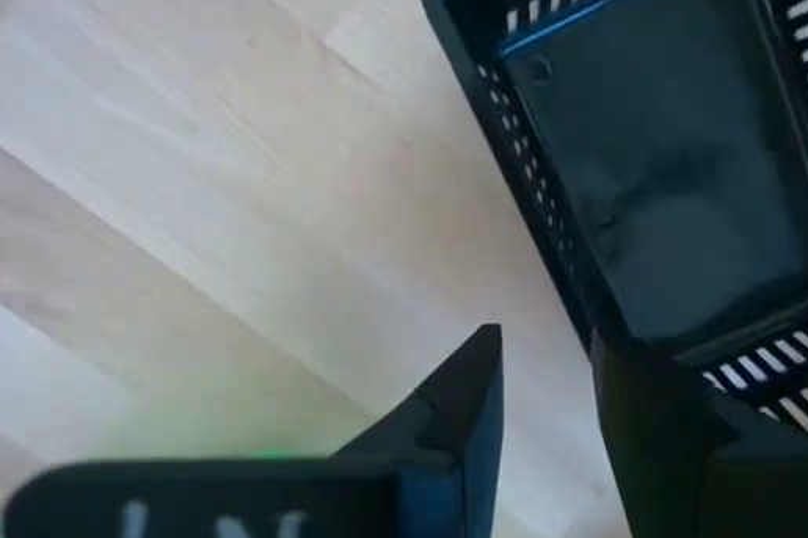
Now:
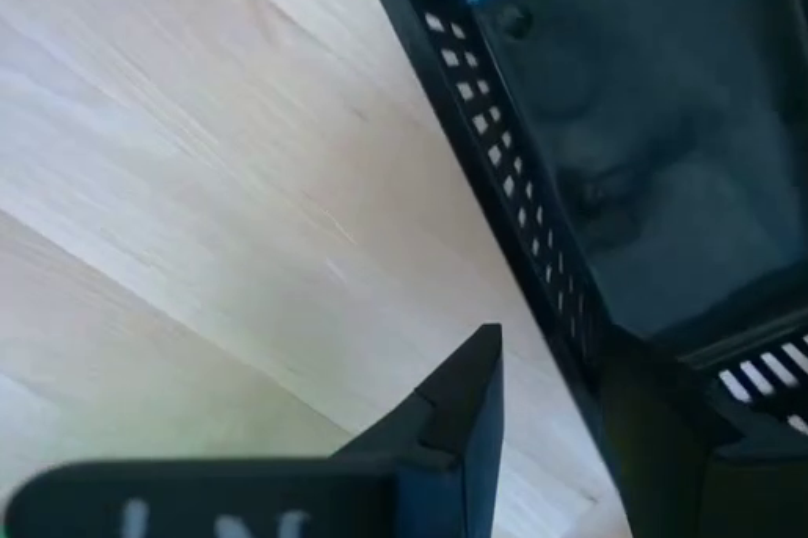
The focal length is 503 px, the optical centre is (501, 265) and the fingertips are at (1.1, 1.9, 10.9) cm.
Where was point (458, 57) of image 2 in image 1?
[498, 96]
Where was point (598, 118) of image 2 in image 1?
[610, 148]
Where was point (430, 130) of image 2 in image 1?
[466, 156]
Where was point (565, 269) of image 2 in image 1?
[583, 269]
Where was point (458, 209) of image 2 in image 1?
[492, 221]
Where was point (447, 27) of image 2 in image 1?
[489, 73]
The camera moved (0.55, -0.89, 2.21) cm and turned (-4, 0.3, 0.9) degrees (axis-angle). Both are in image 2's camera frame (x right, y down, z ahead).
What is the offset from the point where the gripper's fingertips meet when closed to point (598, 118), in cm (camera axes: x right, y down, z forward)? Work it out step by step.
In image 1: (610, 148)
Lens distortion: small
Without the rotation = (610, 148) rotated by (4, -0.3, -0.9) degrees = (607, 109)
Disparity in x = 607 - 598 = 9 px, too small to triangulate
Estimated depth ≈ 13.5 cm
Right of the camera = (x - centre x) * depth / focal length = (598 - 501) * 13.5 / 503 = 2.6 cm
Down from the camera = (y - centre y) * depth / focal length = (118 - 265) * 13.5 / 503 = -3.9 cm
Offset = (right, down, depth) - fingertips = (2.6, -3.9, 13.5) - (1.1, 1.9, 10.9) = (1.5, -5.8, 2.6) cm
If I closed now, would that point be between the fingertips? no
